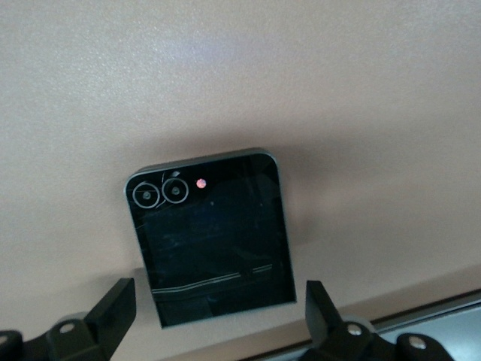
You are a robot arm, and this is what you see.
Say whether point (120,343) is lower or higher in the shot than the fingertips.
In the shot, point (120,343) appears lower than the fingertips.
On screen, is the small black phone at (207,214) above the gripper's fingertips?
Yes.
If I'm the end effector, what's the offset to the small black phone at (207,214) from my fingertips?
The fingertips will meet the small black phone at (207,214) after a gripper-frame move of 0.2 inches to the left, 1.9 inches up and 0.9 inches back.
